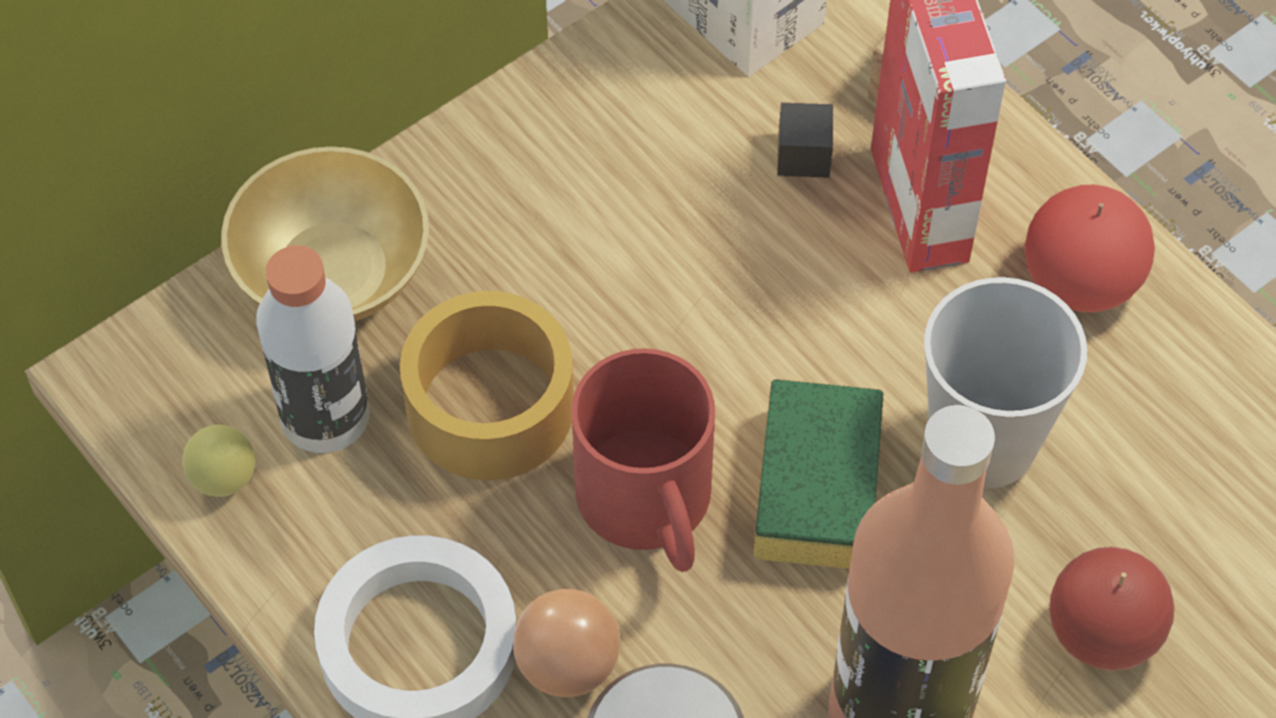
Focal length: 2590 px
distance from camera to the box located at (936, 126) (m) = 1.40
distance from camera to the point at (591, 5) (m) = 2.71
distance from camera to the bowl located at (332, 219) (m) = 1.54
